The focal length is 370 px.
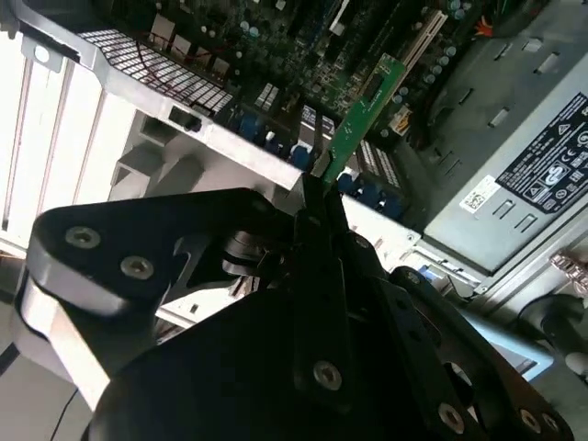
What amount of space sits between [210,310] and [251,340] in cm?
49.4

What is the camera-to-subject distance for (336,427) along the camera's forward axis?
6.4 cm

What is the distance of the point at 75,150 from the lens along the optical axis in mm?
422

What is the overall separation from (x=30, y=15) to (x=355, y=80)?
0.821ft

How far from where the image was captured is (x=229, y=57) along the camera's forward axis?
1.097 feet

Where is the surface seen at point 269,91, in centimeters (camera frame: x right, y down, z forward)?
(-2.0, -11.0, 31.6)

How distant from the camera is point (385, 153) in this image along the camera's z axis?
1.185 feet

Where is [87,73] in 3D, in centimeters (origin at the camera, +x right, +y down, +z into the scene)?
(-21.3, -15.0, 37.5)

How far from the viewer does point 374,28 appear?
318mm

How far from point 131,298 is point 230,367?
2.3 cm

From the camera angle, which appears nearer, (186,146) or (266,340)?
(266,340)

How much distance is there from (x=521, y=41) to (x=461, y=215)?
0.431 feet

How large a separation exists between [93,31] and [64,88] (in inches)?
5.74

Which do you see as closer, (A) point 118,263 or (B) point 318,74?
(A) point 118,263

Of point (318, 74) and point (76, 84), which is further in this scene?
point (76, 84)

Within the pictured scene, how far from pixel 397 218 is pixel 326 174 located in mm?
145

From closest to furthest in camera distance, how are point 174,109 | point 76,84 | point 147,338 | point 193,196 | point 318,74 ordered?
point 147,338 < point 193,196 < point 174,109 < point 318,74 < point 76,84

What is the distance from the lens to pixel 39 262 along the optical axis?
0.070m

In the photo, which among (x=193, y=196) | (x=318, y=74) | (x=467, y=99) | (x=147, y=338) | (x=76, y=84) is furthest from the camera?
(x=76, y=84)

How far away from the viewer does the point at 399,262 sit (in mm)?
297

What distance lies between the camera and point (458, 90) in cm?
30.4

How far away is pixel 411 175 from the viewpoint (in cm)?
30.9

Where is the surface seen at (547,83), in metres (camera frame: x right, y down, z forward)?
(0.148, -0.078, 0.209)
